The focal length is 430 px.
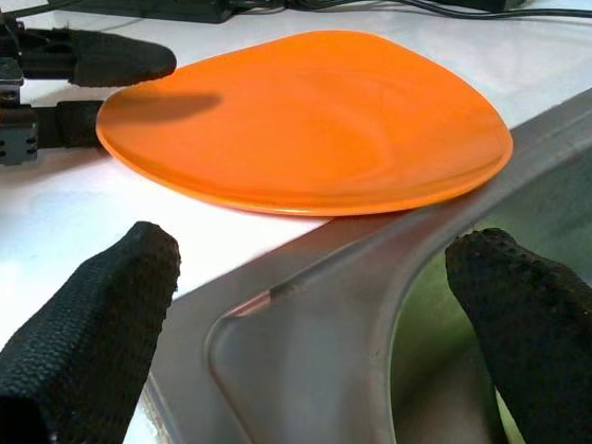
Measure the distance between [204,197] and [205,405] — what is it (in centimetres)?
10.0

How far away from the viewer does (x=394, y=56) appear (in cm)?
29.0

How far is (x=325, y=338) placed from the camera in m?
0.15

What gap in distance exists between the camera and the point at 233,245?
7.35 inches

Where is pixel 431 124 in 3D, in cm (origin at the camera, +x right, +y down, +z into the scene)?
(7.8, -5.7, 24.6)

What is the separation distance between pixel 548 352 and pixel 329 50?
277mm

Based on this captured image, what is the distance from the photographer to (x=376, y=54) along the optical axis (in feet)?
0.97

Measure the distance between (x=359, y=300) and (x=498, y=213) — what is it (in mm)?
100

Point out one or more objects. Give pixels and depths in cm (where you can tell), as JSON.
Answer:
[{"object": "plate", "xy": [314, 114]}, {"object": "sink wall", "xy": [356, 289], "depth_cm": 16.3}]

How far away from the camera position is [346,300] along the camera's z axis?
0.16m

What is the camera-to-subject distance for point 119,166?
0.24 m

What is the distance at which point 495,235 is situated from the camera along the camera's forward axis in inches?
3.76

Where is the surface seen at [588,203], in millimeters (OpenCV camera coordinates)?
(179, -11, 261)

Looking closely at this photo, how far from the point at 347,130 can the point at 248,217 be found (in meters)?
0.09

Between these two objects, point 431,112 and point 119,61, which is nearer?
point 119,61

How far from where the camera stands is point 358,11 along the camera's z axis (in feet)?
1.46

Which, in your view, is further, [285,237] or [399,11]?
[399,11]

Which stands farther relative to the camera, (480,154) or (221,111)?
(221,111)
